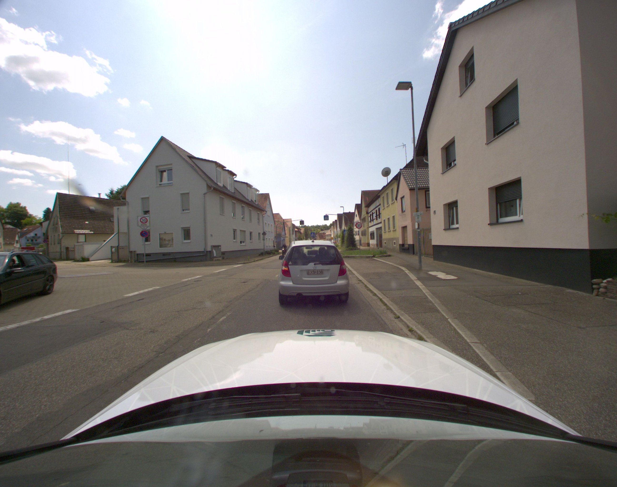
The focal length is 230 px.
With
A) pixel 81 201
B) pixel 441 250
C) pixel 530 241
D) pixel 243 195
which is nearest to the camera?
pixel 530 241

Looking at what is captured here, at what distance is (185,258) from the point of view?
20.6 meters

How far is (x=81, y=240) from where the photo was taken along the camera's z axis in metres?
32.6

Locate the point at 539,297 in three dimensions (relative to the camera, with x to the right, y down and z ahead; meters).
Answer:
(4.85, 1.16, 4.95)

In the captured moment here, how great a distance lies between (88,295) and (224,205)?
16.9m

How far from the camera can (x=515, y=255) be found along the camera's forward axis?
7046 mm

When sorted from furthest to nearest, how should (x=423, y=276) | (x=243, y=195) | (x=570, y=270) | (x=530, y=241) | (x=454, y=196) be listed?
(x=243, y=195)
(x=454, y=196)
(x=423, y=276)
(x=530, y=241)
(x=570, y=270)

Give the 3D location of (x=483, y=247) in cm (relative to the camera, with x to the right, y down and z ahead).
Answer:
(635, 20, 860)

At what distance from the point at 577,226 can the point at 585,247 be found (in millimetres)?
488

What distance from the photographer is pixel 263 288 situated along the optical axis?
7.74 metres

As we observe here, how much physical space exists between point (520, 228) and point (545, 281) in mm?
1599

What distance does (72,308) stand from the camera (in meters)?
5.88

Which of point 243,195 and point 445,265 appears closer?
point 445,265

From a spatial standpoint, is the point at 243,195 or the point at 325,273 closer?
the point at 325,273

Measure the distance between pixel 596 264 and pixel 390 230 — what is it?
2094 centimetres

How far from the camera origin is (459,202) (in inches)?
395

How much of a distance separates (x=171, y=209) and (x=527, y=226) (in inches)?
932

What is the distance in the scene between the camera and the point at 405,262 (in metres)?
13.4

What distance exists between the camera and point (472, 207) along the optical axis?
9.13m

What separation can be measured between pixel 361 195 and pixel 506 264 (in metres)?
42.1

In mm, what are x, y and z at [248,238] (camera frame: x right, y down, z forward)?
(-8191, -448, 29268)

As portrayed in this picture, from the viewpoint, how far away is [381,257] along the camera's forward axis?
17.9m

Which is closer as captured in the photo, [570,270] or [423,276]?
[570,270]
